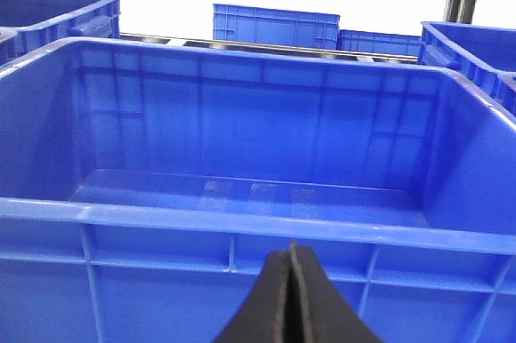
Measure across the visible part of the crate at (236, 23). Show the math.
True span ≈ 43.4 cm
Opposite edges: (214, 21), (337, 32)
Apparent span = √((337 − 214)² + (32 − 21)²) = 123 px
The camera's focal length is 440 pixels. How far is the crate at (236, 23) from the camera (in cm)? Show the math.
Distance from the camera = focal length × true span / apparent span = 440 × 43.4 / 123 = 155.3 cm
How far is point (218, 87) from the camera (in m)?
0.491
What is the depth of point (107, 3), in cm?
70.5
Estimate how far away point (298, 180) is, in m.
0.548
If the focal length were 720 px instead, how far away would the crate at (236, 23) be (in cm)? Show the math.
Distance from the camera = focal length × true span / apparent span = 720 × 43.4 / 123 = 254.0 cm
